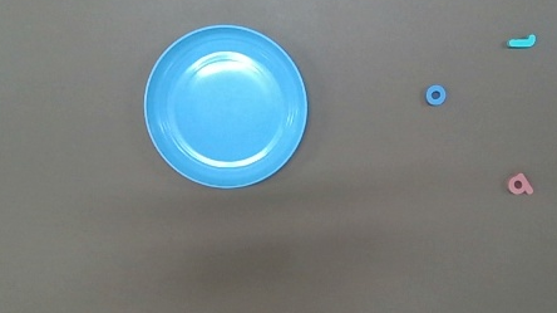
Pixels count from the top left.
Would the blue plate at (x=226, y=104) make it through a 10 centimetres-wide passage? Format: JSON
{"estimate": false}

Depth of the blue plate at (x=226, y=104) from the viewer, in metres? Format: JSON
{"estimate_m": 0.608}

